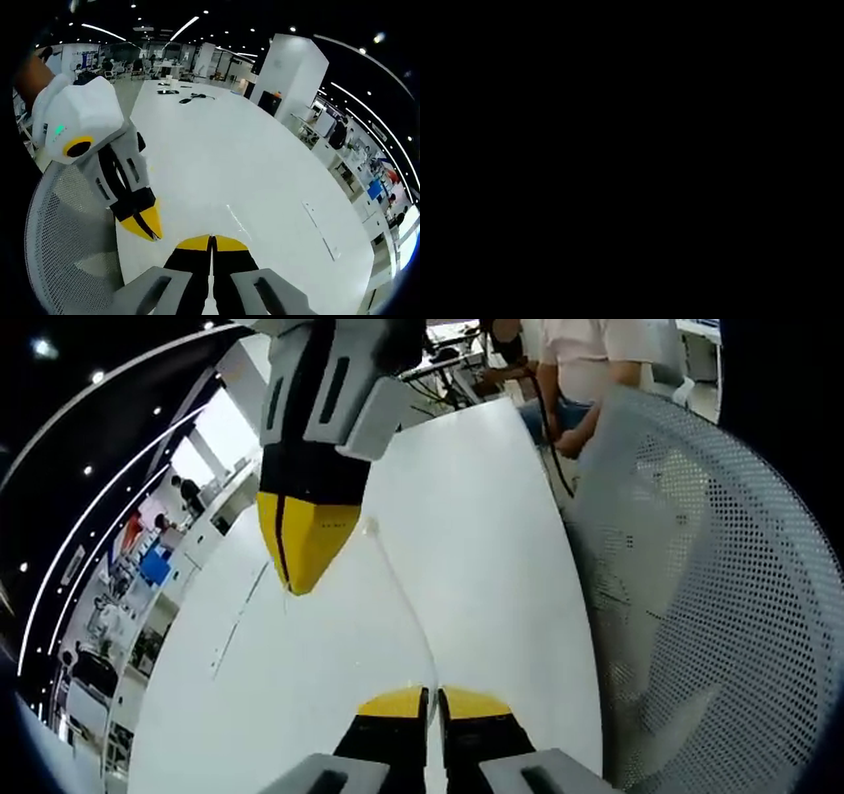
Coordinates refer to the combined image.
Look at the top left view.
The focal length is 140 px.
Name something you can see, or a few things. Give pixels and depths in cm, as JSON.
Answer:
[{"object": "table", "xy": [263, 157], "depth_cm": 57.8}]

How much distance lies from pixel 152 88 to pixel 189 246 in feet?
4.032

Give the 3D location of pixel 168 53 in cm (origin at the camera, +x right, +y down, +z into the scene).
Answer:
(-193.4, -536.4, 451.5)

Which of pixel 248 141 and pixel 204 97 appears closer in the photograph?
pixel 248 141

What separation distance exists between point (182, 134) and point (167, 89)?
76.0 centimetres

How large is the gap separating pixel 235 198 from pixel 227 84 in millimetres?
6925

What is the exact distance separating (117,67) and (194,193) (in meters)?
7.012

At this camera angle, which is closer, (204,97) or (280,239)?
(280,239)

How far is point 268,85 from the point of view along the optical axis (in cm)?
250.3

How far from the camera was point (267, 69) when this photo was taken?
7.922 feet

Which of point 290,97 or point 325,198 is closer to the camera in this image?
point 325,198

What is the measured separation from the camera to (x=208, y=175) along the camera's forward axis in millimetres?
410

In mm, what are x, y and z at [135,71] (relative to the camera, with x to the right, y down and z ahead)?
(-3231, -4213, 4173)

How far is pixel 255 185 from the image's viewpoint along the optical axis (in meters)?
0.435

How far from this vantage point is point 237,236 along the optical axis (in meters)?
0.295

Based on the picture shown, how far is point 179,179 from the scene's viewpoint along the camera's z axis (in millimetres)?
371

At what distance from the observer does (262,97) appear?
249.3 centimetres

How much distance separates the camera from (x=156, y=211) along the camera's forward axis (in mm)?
146
